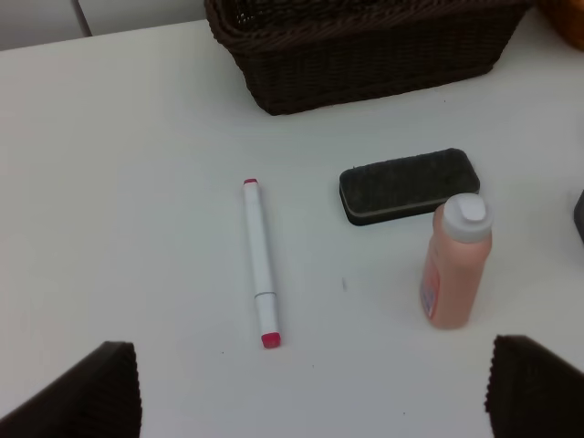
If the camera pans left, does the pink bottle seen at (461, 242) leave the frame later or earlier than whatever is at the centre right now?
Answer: Earlier
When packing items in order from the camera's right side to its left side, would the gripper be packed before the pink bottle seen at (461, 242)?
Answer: No
